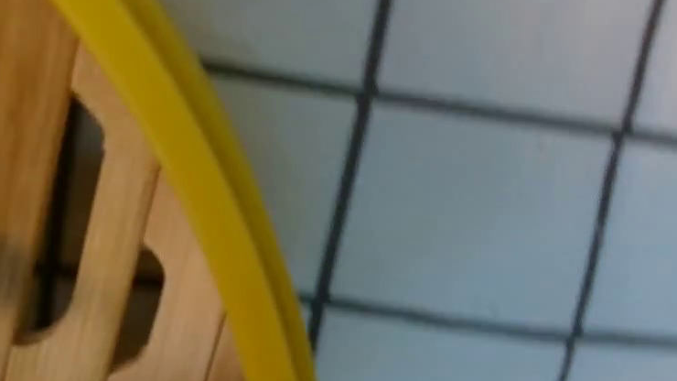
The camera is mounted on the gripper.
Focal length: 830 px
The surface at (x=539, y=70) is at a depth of 141 mm.
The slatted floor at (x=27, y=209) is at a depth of 105 mm.
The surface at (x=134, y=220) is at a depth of 104 mm.
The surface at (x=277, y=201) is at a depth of 136 mm.
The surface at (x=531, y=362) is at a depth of 153 mm.
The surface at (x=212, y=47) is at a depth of 128 mm.
